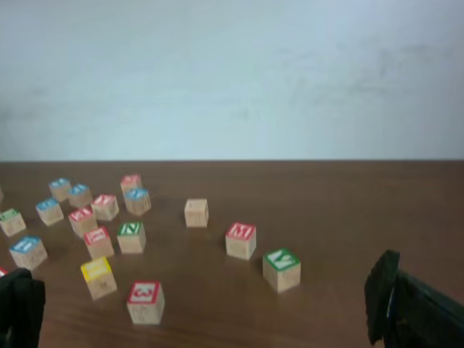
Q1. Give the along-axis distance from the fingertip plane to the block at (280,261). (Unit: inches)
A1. 7.8

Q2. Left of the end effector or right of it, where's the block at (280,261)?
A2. right

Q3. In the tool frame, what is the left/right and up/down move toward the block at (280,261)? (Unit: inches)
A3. 3.9 to the right, then 6.2 down

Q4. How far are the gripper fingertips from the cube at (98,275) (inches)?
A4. 11.6

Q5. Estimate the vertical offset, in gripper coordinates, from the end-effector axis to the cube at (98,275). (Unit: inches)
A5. 7.2 down

